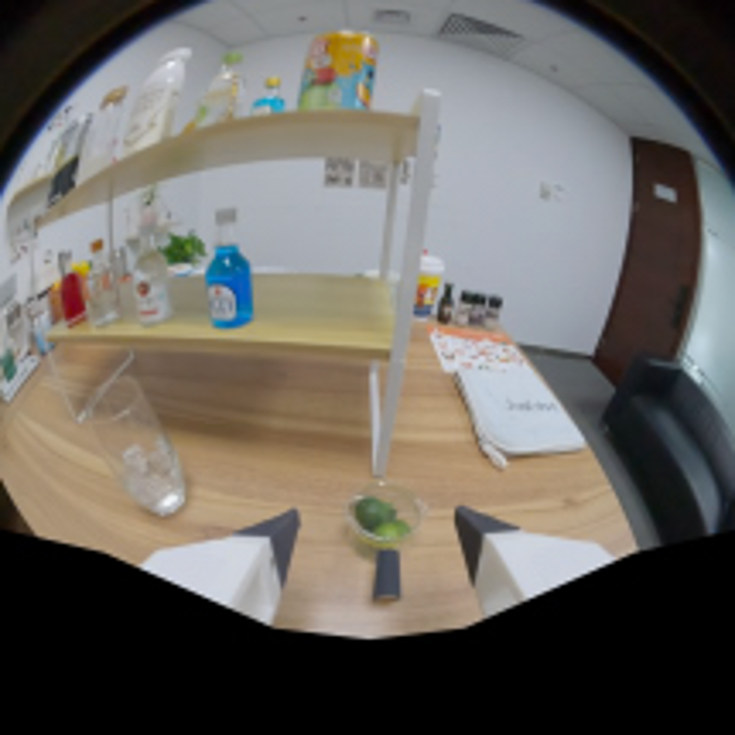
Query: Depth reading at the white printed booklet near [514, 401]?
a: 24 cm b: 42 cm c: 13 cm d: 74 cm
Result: b
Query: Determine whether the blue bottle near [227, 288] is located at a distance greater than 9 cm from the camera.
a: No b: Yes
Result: b
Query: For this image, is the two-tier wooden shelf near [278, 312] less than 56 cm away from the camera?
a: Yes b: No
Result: a
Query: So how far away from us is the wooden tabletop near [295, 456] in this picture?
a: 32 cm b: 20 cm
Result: a
